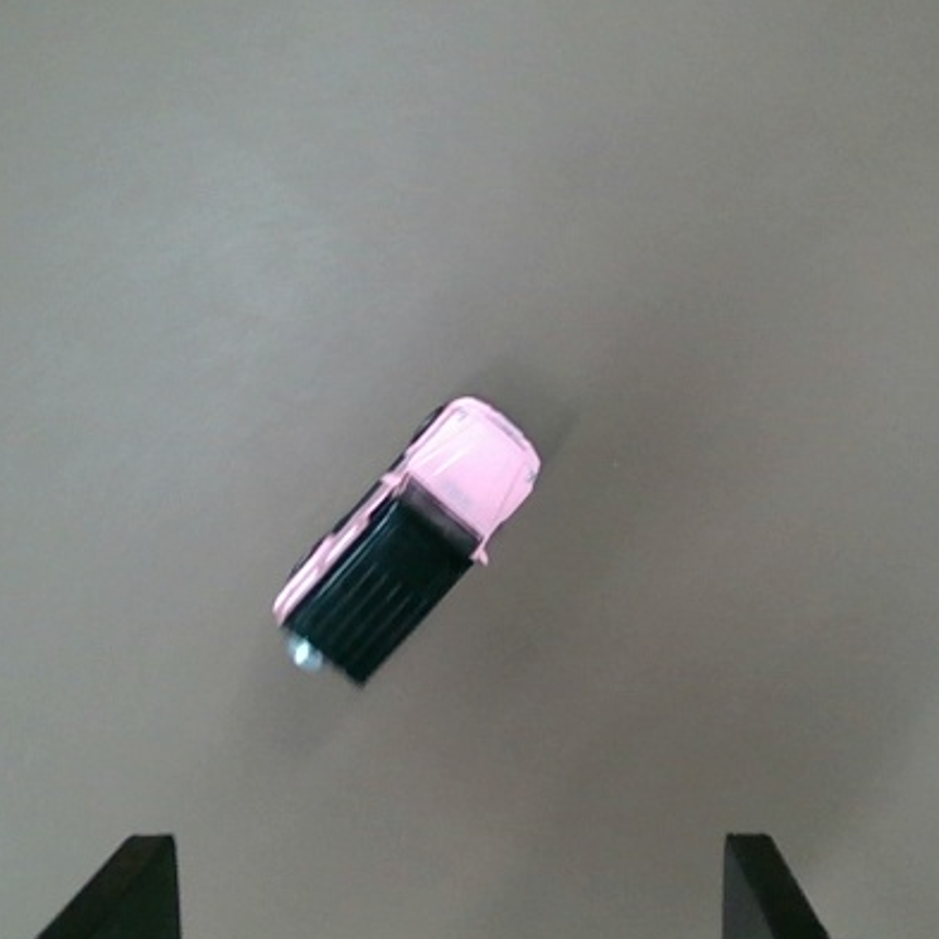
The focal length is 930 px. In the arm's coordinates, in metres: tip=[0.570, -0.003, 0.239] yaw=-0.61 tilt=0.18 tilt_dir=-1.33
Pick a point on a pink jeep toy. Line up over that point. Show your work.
Pink jeep toy: at (421, 536)
Where the gripper would land: (414, 550)
Gap right in the picture ≈ 0.004 m
Gap up in the picture ≈ 0.005 m
Picture right, in the arm's axes = (cos(yaw), sin(yaw)) = (cos(-0.61), sin(-0.61)) = (0.820, -0.573)
Picture up, in the arm's axes = (-sin(yaw), cos(yaw)) = (0.573, 0.820)
Move = gap right · picture right + gap up · picture up = 0.004 · (0.820, -0.573) + 0.005 · (0.573, 0.820) = (0.006, 0.002) m
New position = tip + move = (0.570, -0.003) + (0.006, 0.002) = (0.576, -0.001) m
Length of the move = √(0.006² + 0.002²) = 0.006 m
Lined up already (within 0.02 m)? 0.006 < 0.02, so yes
